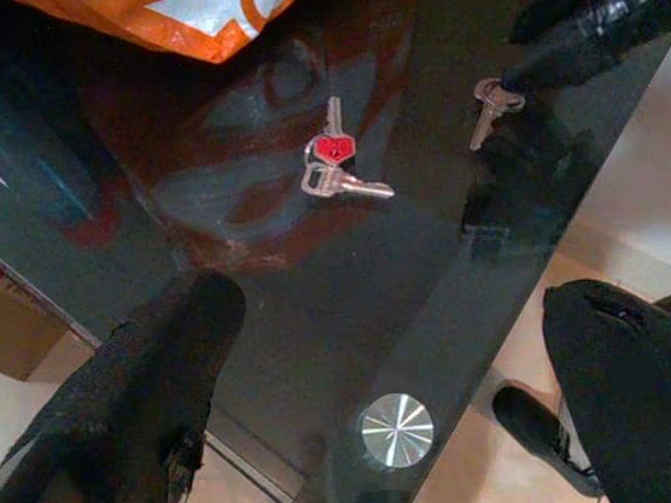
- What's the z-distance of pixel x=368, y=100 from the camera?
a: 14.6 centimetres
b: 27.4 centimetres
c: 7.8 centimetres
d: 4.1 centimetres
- b: 27.4 centimetres
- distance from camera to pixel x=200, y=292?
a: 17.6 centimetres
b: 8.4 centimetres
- b: 8.4 centimetres
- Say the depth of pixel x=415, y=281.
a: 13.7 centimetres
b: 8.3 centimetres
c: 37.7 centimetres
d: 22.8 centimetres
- d: 22.8 centimetres
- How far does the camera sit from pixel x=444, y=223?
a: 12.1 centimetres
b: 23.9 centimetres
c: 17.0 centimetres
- b: 23.9 centimetres
